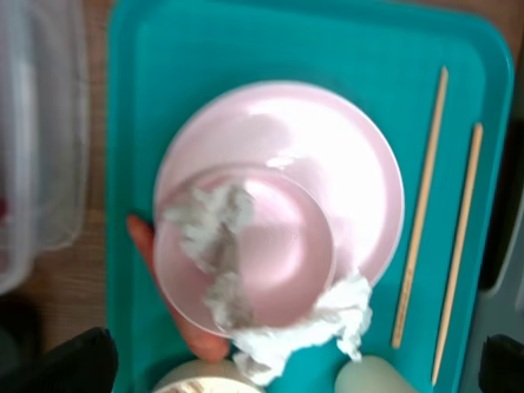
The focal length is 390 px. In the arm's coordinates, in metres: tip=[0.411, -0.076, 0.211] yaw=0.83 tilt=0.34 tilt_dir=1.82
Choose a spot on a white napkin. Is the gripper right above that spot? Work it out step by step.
White napkin: pixel (210, 218)
Where the gripper would land: (252, 223)
Error right in the image ≈ -0.026 m
Error up in the image ≈ 0.003 m
Image right, in the arm's axes = (cos(yaw), sin(yaw)) = (cos(0.83), sin(0.83)) = (0.675, 0.738)
Image up, in the arm's axes = (-sin(yaw), cos(yaw)) = (-0.738, 0.675)
Move = error right × image right + error up × image up = -0.026 × (0.675, 0.738) + 0.003 × (-0.738, 0.675) = (-0.020, -0.017) m
Target = tip + move = (0.411, -0.076) + (-0.020, -0.017) = (0.391, -0.093) m
Distance to move = √((-0.020)² + (-0.017)²) = 0.026 m
Lined up (within 0.02 m)? 0.026 ≥ 0.02, so no
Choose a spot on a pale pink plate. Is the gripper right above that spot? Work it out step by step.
Pale pink plate: pixel (281, 125)
Where the gripper would land: (252, 223)
Error right in the image ≈ 0.025 m
Error up in the image ≈ 0.065 m
Image right, in the arm's axes = (cos(yaw), sin(yaw)) = (cos(0.83), sin(0.83)) = (0.675, 0.738)
Image up, in the arm's axes = (-sin(yaw), cos(yaw)) = (-0.738, 0.675)
Move = error right × image right + error up × image up = 0.025 × (0.675, 0.738) + 0.065 × (-0.738, 0.675) = (-0.031, 0.062) m
Target = tip + move = (0.411, -0.076) + (-0.031, 0.062) = (0.380, -0.014) m
Distance to move = √((-0.031)² + 0.062²) = 0.069 m
Lined up (within 0.02 m)? 0.069 ≥ 0.02, so no
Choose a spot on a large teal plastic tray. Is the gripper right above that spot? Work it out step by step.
Large teal plastic tray: pixel (195, 47)
Where the gripper would land: (252, 223)
Error right in the image ≈ -0.036 m
Error up in the image ≈ 0.119 m
Image right, in the arm's axes = (cos(yaw), sin(yaw)) = (cos(0.83), sin(0.83)) = (0.675, 0.738)
Image up, in the arm's axes = (-sin(yaw), cos(yaw)) = (-0.738, 0.675)
Move = error right × image right + error up × image up = -0.036 × (0.675, 0.738) + 0.119 × (-0.738, 0.675) = (-0.112, 0.054) m
Target = tip + move = (0.411, -0.076) + (-0.112, 0.054) = (0.299, -0.022) m
Distance to move = √((-0.112)² + 0.054²) = 0.124 m
Lined up (within 0.02 m)? 0.124 ≥ 0.02, so no
